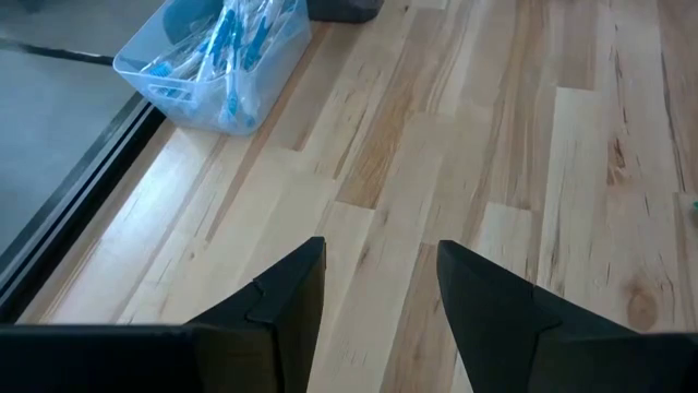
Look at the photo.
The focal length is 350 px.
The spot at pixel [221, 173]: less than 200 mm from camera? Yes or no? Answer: no
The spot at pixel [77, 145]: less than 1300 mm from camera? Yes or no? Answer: no
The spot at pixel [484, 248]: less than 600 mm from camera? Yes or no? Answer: yes
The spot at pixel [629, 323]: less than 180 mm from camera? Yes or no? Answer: no
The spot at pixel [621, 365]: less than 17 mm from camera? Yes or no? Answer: no
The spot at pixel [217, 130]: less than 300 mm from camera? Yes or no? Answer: no
